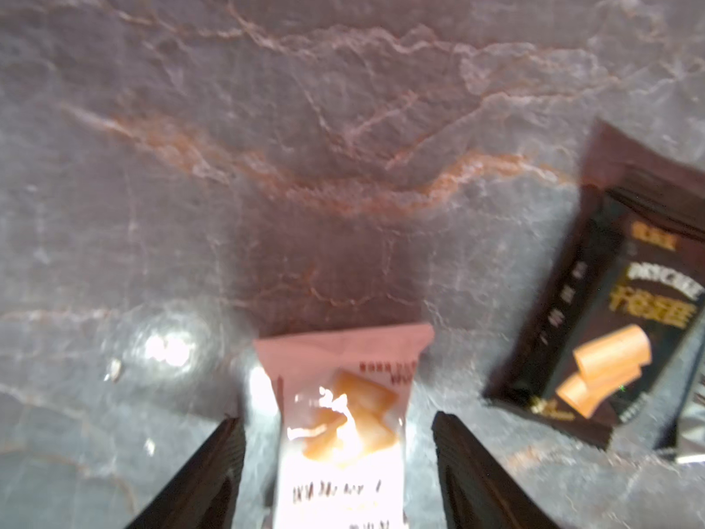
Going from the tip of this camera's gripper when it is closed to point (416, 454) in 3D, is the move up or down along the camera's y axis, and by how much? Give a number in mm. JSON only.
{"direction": "down", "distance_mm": 18}

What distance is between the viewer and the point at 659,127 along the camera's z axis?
97mm

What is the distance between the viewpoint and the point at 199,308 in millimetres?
87

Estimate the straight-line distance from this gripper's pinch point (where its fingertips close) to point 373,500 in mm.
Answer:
25

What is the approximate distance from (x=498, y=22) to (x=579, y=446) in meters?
0.152

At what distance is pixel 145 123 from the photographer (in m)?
0.072

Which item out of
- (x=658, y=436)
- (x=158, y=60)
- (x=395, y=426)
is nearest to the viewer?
(x=158, y=60)

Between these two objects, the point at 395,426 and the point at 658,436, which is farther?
the point at 658,436

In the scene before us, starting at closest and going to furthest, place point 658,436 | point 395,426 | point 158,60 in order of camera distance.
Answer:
point 158,60
point 395,426
point 658,436

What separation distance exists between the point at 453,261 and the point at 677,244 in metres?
0.062

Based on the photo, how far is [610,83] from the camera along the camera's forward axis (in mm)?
91

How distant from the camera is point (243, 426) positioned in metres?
0.100

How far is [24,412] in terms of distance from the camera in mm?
85

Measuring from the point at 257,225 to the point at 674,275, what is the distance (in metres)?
0.123

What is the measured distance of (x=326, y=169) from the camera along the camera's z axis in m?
0.083

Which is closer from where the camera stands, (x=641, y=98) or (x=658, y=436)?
(x=641, y=98)

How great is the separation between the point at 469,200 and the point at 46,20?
0.114 m

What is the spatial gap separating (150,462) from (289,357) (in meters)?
0.065

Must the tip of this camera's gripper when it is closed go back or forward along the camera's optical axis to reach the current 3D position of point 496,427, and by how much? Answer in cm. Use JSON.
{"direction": "forward", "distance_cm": 2.4}

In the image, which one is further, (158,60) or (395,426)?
(395,426)

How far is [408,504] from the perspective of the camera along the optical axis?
0.123 meters

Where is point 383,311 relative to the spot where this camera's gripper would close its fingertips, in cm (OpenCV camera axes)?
(1.4, -3.6, 0.2)

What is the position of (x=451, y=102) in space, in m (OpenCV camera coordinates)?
(0.027, -0.042, 0.084)

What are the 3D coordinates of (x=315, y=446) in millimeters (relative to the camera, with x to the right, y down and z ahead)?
(-11, 50, 88)

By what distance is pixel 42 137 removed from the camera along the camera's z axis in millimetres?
69

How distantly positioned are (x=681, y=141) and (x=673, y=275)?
1.66 inches

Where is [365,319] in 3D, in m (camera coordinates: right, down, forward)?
(0.004, 0.017, 0.097)
